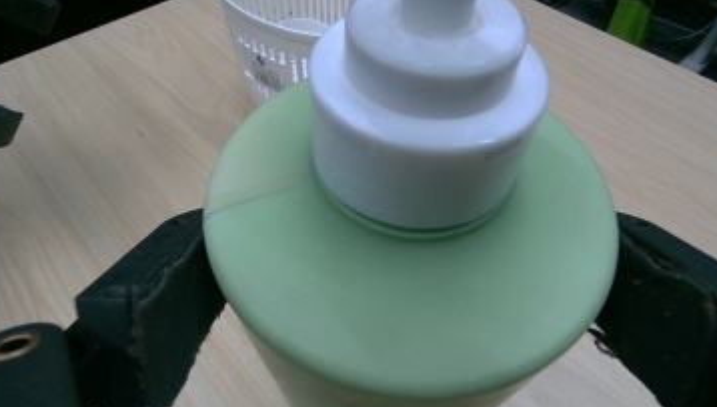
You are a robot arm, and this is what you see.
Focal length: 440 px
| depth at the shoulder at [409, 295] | 2.5 inches. |
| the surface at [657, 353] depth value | 2.7 inches. |
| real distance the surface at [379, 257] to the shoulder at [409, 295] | 0.3 inches. |
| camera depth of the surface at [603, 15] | 64.1 inches. |
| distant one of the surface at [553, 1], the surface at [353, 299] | The surface at [553, 1]. |
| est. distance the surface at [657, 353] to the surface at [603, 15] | 76.3 inches. |
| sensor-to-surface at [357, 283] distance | 2.6 inches. |
